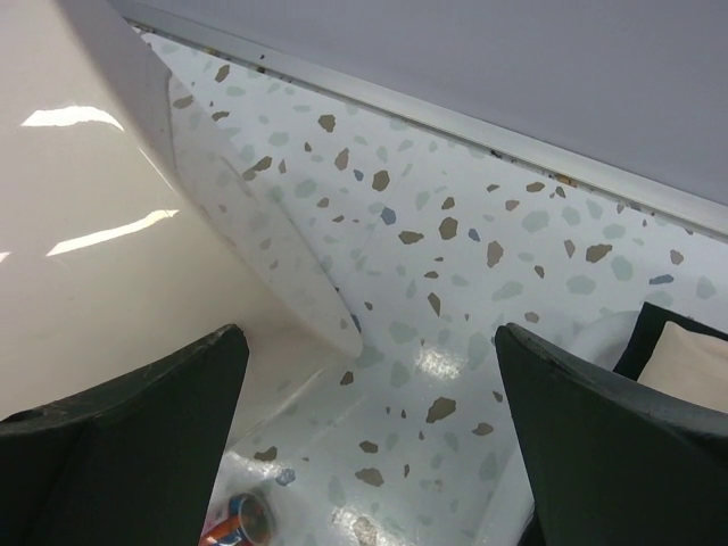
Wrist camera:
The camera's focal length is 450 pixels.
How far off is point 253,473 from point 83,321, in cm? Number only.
24.6
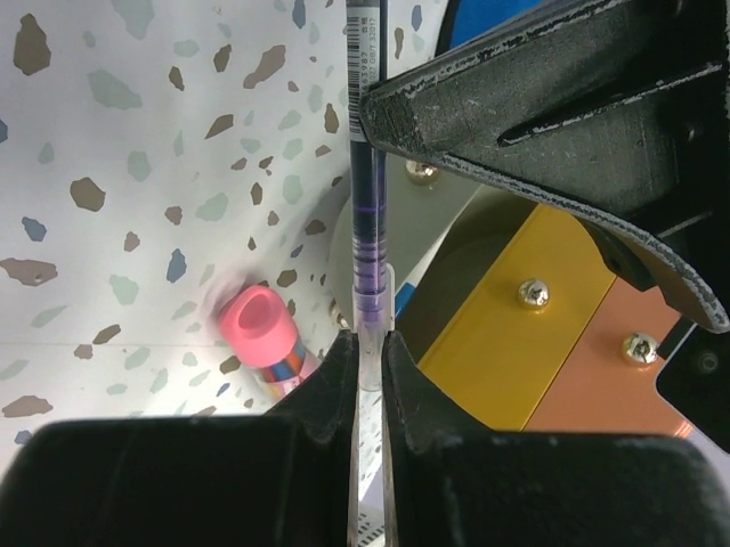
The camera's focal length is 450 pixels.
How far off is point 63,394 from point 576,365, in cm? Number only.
29.7
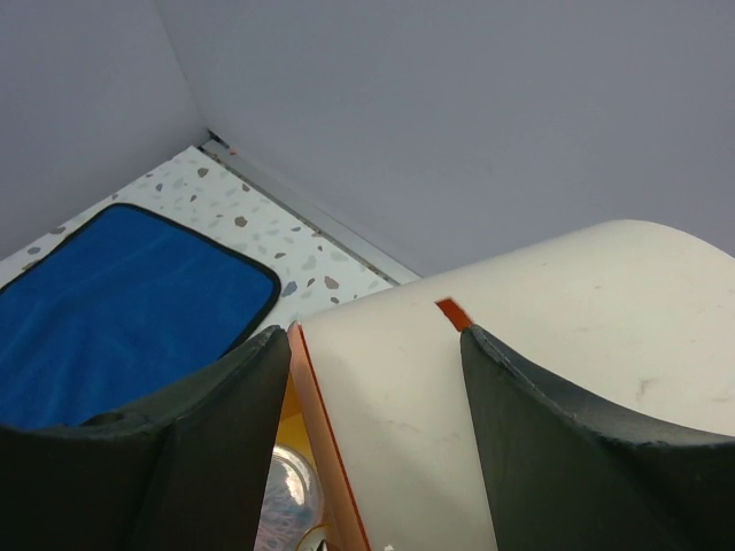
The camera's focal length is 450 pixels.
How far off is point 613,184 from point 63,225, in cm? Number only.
60.4
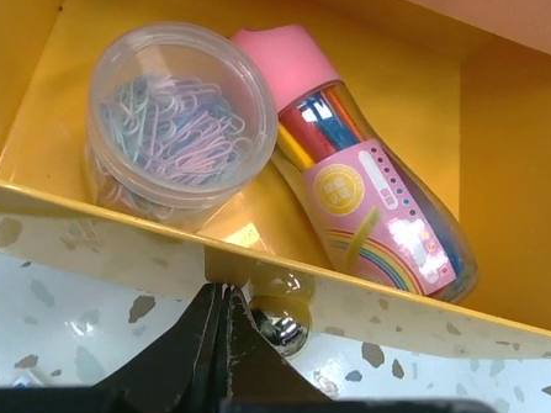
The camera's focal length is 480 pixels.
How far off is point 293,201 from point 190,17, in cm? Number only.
9.5
